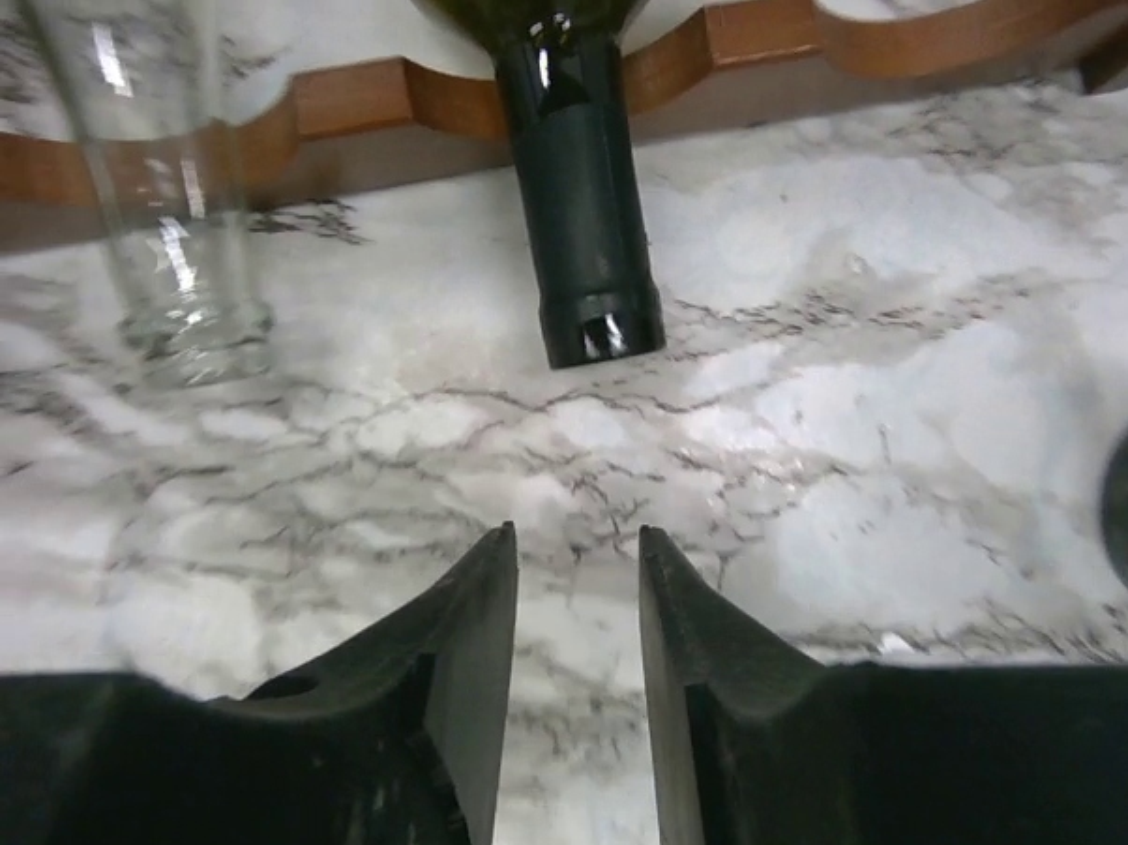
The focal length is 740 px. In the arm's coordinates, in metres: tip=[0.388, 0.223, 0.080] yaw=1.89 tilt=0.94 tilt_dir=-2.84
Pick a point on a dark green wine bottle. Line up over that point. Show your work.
Dark green wine bottle: at (551, 44)
Going straight down, the gripper lands at: (581, 535)
Error right in the image ≈ -0.005 m
Error up in the image ≈ 0.111 m
Image right, in the arm's axes = (cos(yaw), sin(yaw)) = (cos(1.89), sin(1.89)) = (-0.314, 0.949)
Image up, in the arm's axes = (-sin(yaw), cos(yaw)) = (-0.949, -0.314)
Move = error right × image right + error up × image up = -0.005 × (-0.314, 0.949) + 0.111 × (-0.949, -0.314) = (-0.104, -0.040) m
Target = tip + move = (0.388, 0.223) + (-0.104, -0.040) = (0.284, 0.183) m
Length of the move = √((-0.104)² + (-0.040)²) = 0.111 m
Lined up already (within 0.02 m)? 0.111 ≥ 0.02, so no
